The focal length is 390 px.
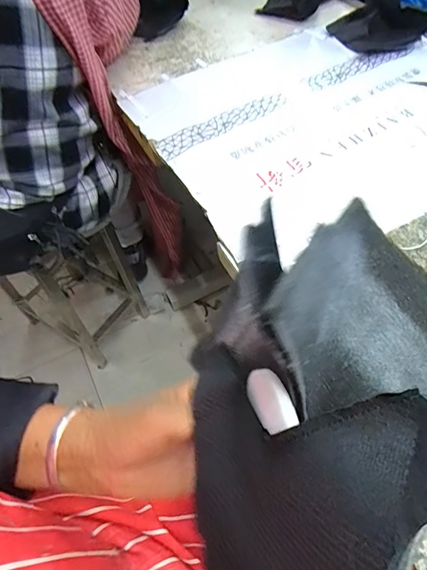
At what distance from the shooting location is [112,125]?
27.68 inches

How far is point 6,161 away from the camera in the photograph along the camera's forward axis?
1.925 ft

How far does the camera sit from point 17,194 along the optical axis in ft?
2.06

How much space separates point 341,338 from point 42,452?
211 millimetres

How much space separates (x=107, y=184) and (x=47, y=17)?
0.962 feet

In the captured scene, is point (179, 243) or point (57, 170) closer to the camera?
point (57, 170)

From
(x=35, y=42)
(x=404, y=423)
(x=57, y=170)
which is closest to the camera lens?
(x=404, y=423)

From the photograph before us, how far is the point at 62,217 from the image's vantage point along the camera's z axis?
0.70 meters

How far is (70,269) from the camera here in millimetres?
1305

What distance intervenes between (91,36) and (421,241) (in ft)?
1.72

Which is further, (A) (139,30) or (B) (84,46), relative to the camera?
(A) (139,30)

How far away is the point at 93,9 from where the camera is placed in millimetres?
548

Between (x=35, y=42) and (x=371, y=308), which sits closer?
(x=371, y=308)

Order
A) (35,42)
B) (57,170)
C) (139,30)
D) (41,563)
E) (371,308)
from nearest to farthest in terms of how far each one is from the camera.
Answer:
(371,308) < (41,563) < (35,42) < (57,170) < (139,30)

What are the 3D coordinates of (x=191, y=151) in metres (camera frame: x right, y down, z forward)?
(-0.032, -0.193, 0.568)

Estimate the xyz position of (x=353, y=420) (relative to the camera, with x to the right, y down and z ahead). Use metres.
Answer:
(0.051, 0.049, 0.139)

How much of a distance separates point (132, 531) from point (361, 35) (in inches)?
31.01

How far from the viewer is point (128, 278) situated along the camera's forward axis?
1187 millimetres

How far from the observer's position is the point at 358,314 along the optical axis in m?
0.17

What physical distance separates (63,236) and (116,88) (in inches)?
10.48

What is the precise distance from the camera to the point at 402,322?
171 mm

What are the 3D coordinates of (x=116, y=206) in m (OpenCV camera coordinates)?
(-0.203, -0.164, 0.829)

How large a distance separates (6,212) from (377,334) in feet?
1.97
